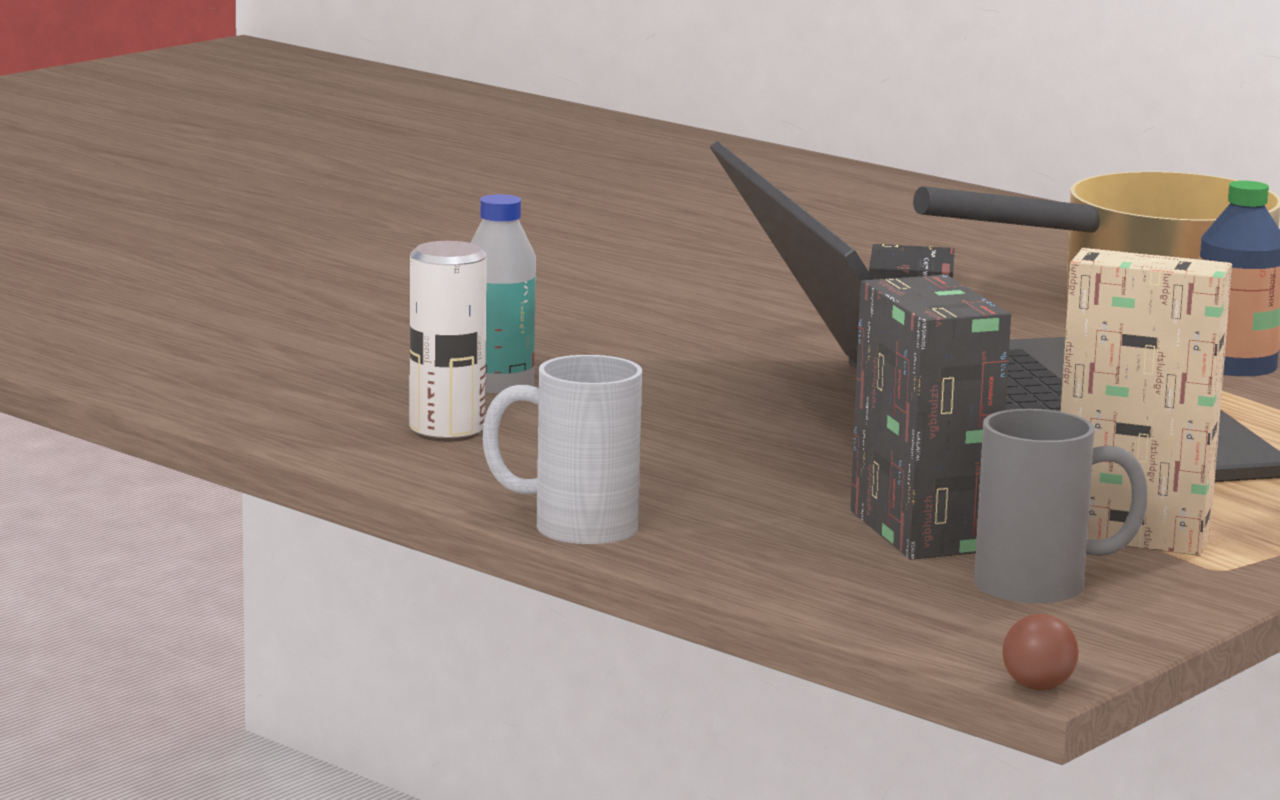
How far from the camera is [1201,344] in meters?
2.046

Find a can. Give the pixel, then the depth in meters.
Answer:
(447, 340), 2.250 meters

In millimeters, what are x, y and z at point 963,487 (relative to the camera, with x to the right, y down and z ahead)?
(206, 56, 2063)

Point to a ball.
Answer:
(1040,651)

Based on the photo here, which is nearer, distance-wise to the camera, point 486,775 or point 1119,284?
point 1119,284

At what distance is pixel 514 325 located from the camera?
237.8cm

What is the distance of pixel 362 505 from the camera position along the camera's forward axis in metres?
2.171

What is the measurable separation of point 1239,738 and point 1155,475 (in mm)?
992

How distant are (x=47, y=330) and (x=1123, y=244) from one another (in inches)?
33.45

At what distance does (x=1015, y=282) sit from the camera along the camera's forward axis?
273.0 centimetres

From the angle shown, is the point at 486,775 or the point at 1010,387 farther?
the point at 486,775

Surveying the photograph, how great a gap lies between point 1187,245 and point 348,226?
75.1 centimetres

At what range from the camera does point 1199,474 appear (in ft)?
6.790

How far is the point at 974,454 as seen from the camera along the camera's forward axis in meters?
2.058

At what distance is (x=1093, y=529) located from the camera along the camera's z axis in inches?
82.76

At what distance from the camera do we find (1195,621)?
6.471ft

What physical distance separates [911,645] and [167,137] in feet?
4.798

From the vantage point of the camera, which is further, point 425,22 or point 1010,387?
point 425,22

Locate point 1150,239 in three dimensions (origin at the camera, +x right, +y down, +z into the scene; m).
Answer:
(0.404, -0.127, 2.566)
